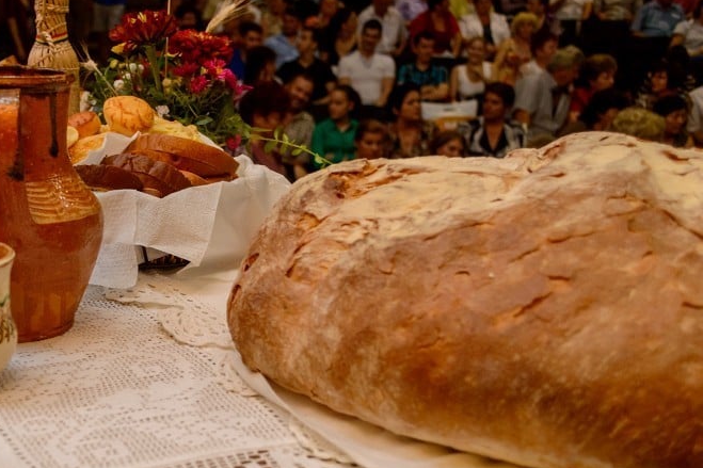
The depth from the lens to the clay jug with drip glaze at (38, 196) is one hundred twelve centimetres.
